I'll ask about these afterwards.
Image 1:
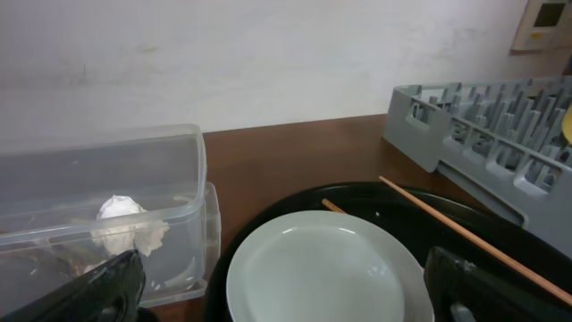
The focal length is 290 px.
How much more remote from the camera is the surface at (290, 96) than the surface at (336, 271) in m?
0.327 meters.
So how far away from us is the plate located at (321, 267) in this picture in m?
0.304 meters.
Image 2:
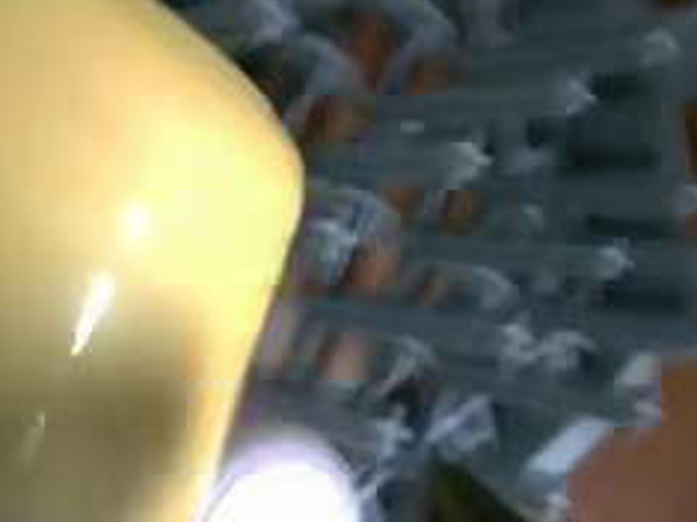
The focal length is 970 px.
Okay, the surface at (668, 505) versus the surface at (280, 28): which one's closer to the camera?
The surface at (280, 28).
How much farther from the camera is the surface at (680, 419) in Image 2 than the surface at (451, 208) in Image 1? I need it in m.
0.188 meters.
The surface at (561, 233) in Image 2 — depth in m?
0.393 meters.
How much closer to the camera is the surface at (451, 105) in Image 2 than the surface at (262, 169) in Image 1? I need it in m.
0.149 meters.
